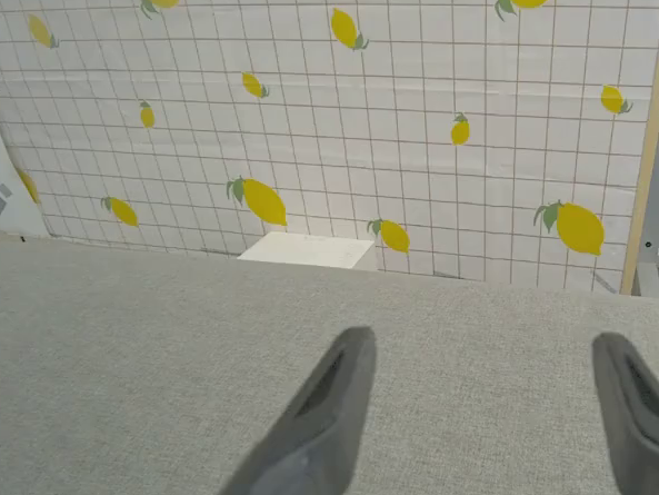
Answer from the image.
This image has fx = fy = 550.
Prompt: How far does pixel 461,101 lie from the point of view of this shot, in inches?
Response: In camera coordinates, pixel 461,101 has a depth of 33.7 in.

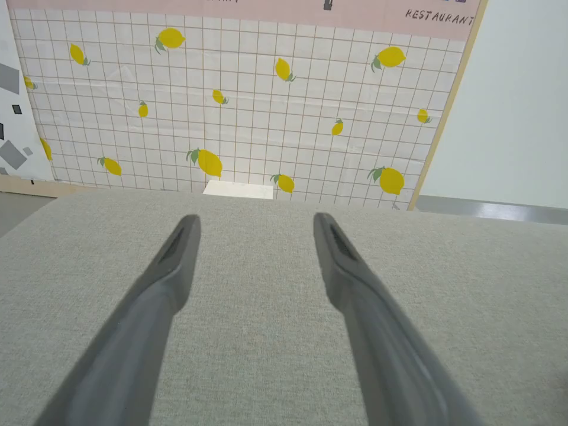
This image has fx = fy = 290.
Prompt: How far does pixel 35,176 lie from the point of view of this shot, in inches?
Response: In camera coordinates, pixel 35,176 has a depth of 36.6 in.

